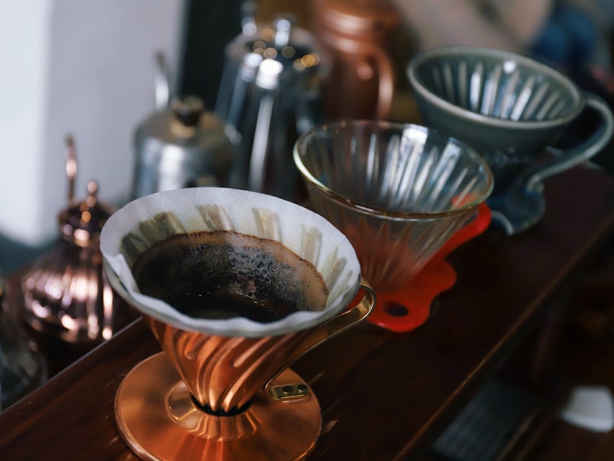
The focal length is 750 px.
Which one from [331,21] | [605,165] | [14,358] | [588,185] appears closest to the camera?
[14,358]

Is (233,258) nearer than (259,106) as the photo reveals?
Yes

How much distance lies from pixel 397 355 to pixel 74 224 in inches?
12.3

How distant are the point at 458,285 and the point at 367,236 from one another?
13cm

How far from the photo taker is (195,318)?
311 millimetres

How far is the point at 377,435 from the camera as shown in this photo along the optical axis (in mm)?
413

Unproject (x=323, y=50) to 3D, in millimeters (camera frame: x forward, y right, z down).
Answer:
(1384, 31, -333)

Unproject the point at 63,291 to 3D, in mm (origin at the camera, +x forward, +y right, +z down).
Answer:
(654, -211, 53)

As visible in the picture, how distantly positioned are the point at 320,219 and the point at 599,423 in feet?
1.67

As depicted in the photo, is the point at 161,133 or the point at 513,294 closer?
the point at 513,294

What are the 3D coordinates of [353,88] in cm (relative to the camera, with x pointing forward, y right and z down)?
(138, 9, -26)

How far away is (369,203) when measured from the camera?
1.74ft

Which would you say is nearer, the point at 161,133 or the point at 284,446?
the point at 284,446

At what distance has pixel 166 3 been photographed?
3.69ft

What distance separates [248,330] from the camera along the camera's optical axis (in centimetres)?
31

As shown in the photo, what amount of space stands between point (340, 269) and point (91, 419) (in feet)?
0.50

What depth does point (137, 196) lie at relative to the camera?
0.86m

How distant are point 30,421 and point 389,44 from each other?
1.11m

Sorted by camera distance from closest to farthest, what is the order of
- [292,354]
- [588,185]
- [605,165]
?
1. [292,354]
2. [588,185]
3. [605,165]

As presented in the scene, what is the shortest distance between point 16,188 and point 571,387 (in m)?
0.77

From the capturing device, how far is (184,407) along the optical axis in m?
0.39

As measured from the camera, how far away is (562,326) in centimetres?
83

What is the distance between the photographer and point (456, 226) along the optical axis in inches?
18.5
